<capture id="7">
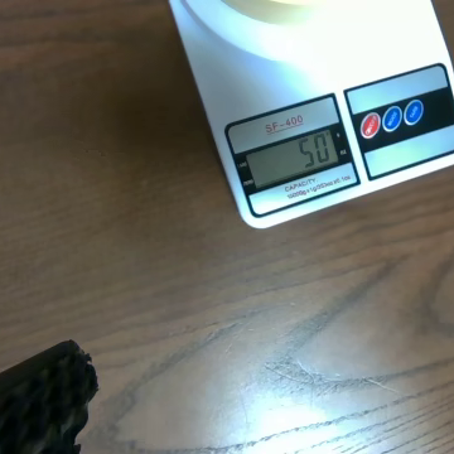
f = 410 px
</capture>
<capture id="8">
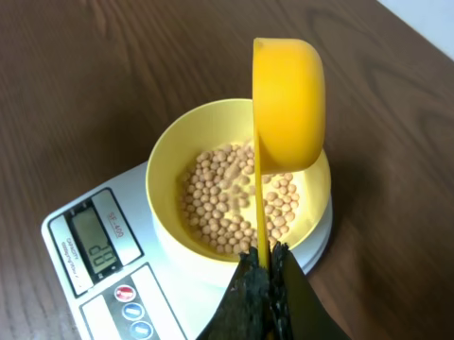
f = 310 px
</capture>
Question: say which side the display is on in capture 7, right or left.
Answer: right

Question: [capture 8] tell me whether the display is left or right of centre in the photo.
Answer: left

